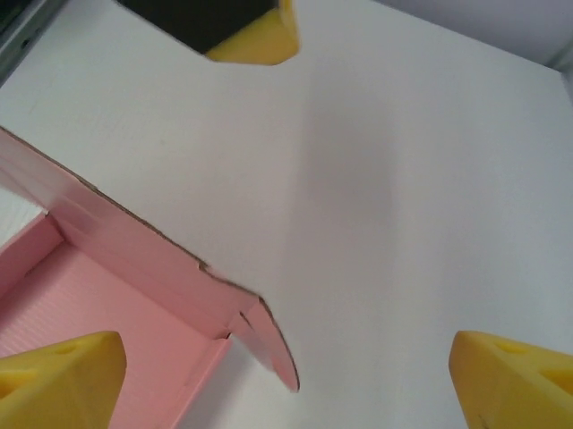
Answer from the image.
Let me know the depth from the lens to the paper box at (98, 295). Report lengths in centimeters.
Maybe 25.6 cm.

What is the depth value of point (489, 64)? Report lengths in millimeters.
Point (489, 64) sits about 538 mm away.

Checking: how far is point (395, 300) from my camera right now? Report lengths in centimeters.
It's about 31.4 cm away.

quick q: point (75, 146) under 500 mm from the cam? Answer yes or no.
yes

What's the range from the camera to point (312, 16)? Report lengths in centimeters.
About 48.3 cm.

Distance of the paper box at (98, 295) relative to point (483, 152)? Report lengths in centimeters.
About 44.9 cm apart.

